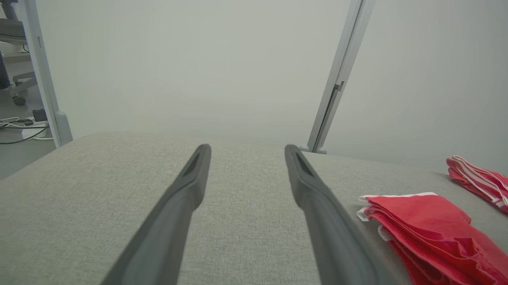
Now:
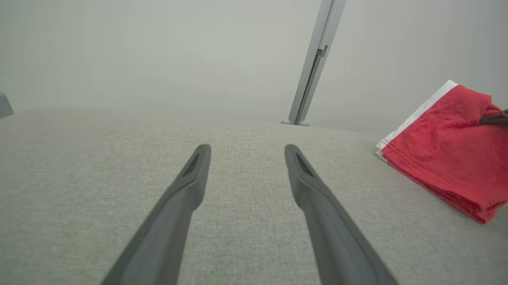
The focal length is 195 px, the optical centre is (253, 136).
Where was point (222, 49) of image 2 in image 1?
[250, 84]
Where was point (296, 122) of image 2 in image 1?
[314, 148]
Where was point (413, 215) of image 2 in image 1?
hidden
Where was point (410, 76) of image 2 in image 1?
[424, 108]
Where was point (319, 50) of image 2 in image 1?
[336, 85]
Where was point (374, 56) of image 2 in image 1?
[388, 91]
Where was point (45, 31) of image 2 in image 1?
[107, 66]
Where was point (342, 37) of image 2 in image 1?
[357, 74]
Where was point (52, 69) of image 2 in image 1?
[108, 96]
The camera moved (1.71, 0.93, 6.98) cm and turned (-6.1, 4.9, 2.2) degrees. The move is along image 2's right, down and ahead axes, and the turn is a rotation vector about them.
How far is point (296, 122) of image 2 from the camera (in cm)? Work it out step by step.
In image 1: (314, 148)
Lens distortion: small
Corrected for the turn = (314, 148) rotated by (6.1, -4.9, -2.2) degrees = (296, 125)
Parallax in y = 125 − 122 = 3 px, too small to triangulate
Depth by eye ≈ 72.6 cm
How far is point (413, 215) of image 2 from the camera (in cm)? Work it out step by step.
In image 1: hidden, so can't triangulate
Depth by eye ≈ 21.7 cm
